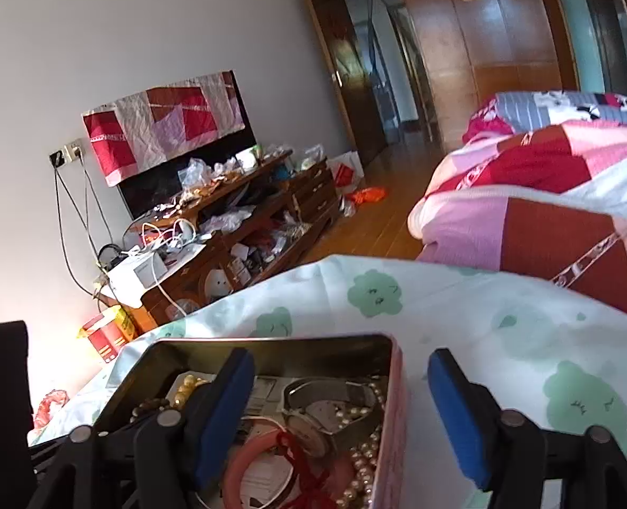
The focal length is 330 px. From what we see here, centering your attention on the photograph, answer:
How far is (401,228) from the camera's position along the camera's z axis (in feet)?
5.850

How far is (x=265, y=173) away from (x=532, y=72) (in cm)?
233.3

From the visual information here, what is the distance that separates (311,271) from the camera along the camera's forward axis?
331mm

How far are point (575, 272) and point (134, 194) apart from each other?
60.56 inches

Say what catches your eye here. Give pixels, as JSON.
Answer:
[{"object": "watch", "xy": [317, 410]}]

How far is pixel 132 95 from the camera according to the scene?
1199 millimetres

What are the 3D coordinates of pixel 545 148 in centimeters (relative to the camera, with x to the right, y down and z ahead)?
(47.4, -22.9, 52.2)

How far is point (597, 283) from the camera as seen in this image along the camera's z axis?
263mm

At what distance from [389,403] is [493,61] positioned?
296.4cm

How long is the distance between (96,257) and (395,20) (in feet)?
12.719

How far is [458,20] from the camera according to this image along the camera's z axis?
2021mm

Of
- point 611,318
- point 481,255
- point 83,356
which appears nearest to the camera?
point 611,318

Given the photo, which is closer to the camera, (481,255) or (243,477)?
(243,477)

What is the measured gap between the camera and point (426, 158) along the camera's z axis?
9.670 feet

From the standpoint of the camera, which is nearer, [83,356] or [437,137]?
[83,356]

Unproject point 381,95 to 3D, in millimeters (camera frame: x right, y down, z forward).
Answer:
(828, -2026, 3720)

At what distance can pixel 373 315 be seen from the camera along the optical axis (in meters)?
0.251

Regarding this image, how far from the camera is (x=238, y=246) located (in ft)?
4.955
